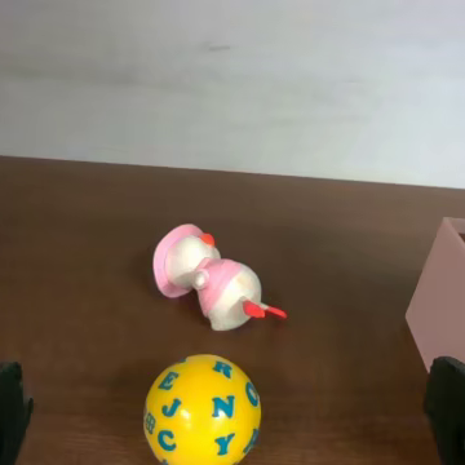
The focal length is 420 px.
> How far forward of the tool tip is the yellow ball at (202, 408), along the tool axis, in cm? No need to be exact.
9
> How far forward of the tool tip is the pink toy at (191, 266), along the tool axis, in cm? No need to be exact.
23
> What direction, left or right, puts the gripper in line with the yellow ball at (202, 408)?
left
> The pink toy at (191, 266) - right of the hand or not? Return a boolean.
False
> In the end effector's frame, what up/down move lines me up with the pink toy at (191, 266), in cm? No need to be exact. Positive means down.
11
